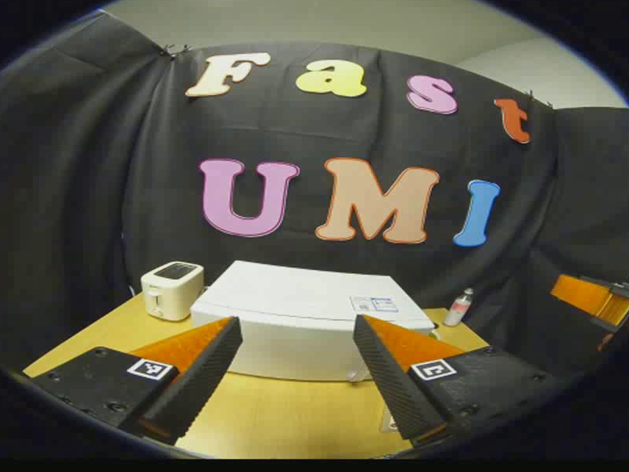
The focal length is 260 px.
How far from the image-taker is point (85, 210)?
520 millimetres

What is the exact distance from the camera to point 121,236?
28.32 inches

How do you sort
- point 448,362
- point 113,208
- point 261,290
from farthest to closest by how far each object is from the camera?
point 113,208, point 261,290, point 448,362

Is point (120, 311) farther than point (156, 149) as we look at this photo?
No

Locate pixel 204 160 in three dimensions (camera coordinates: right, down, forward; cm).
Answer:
(-35.8, -27.8, 72.7)

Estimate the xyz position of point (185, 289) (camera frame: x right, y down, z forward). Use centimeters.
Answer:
(-35.0, 17.1, 60.7)

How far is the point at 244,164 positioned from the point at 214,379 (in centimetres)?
73.0

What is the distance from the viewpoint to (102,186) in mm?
584

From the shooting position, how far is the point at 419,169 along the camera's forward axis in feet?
2.329

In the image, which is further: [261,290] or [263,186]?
[263,186]

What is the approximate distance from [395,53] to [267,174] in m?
0.702

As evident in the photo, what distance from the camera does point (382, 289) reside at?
0.536 metres

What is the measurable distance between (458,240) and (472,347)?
40.0 centimetres

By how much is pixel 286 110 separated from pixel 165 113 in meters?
0.457

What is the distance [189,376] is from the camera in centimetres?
7.2

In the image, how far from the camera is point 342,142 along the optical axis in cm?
72.1

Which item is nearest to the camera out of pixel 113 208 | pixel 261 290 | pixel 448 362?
pixel 448 362

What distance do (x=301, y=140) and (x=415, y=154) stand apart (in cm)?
36.4

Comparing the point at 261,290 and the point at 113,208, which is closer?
the point at 261,290

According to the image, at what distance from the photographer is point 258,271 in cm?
55.7

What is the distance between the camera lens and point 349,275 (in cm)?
61.0

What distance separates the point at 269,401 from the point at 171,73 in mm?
1225

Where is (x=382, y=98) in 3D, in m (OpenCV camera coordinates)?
(0.239, -0.522, 0.704)
